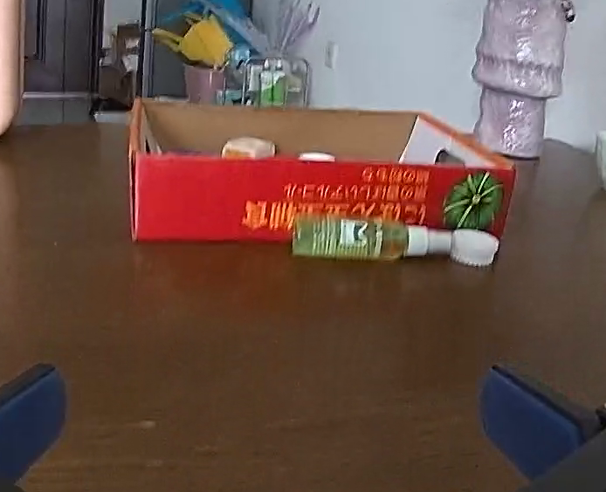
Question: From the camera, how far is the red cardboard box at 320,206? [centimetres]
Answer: 50.1 centimetres

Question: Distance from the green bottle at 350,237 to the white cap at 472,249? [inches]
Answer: 3.9 inches

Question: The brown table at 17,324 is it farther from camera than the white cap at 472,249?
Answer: nope

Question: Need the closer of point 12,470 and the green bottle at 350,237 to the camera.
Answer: point 12,470

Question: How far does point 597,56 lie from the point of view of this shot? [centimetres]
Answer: 95.0 centimetres

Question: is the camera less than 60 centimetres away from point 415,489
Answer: yep

